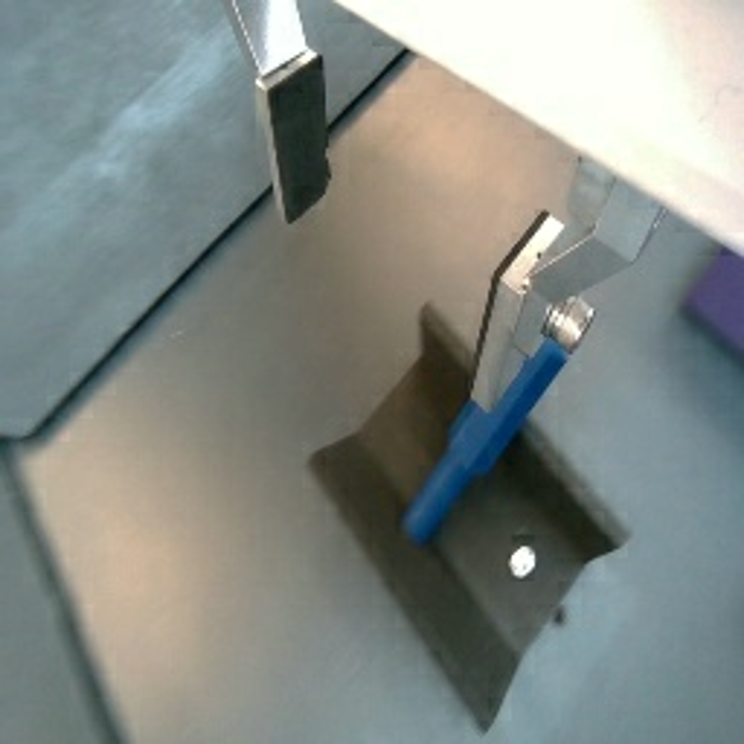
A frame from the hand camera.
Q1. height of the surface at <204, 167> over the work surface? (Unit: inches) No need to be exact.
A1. 1 inch

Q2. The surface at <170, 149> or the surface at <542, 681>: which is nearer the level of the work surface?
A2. The surface at <542, 681>

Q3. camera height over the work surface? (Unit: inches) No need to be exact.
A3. 10 inches

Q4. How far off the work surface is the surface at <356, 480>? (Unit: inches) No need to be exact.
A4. 1 inch

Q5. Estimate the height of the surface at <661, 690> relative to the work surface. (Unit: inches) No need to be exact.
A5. 0 inches

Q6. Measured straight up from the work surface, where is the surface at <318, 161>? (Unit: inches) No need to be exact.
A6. 5 inches

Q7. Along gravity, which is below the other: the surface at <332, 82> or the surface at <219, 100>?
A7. The surface at <332, 82>

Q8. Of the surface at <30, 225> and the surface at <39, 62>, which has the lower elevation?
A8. The surface at <30, 225>

